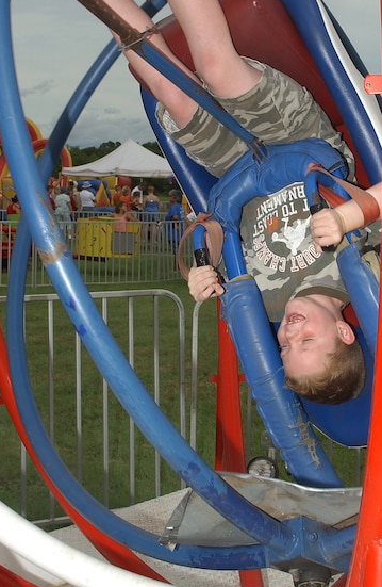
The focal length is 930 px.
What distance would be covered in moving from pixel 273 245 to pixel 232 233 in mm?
117

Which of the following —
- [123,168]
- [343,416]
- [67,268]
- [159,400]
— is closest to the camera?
[67,268]

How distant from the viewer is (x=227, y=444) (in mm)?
3174

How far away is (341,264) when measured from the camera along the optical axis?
7.04 ft

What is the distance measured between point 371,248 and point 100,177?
76.5 feet

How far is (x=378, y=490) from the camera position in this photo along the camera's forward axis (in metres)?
1.45

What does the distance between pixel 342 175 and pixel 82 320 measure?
1.00 metres

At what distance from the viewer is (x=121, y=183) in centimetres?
2523

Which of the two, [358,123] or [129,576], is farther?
[358,123]

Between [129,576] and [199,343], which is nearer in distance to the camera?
[129,576]

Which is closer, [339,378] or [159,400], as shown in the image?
[339,378]

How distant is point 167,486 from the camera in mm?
4805

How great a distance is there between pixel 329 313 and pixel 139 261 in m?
10.9

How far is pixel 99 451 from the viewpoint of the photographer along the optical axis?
5.08m

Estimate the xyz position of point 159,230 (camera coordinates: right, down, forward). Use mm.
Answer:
(-483, -955, 14101)

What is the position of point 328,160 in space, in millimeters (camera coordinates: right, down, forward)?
(346, -335, 2310)

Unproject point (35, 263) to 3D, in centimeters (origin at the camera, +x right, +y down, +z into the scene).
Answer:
(-185, -36, 1123)

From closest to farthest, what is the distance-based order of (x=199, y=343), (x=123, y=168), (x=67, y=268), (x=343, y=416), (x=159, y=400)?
(x=67, y=268)
(x=343, y=416)
(x=159, y=400)
(x=199, y=343)
(x=123, y=168)

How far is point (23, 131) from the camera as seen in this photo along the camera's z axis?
5.27 ft

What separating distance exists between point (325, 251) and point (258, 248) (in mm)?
202

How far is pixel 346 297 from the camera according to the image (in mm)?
2459

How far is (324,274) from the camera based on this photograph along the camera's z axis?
2476 mm

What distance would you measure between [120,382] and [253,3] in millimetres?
1241
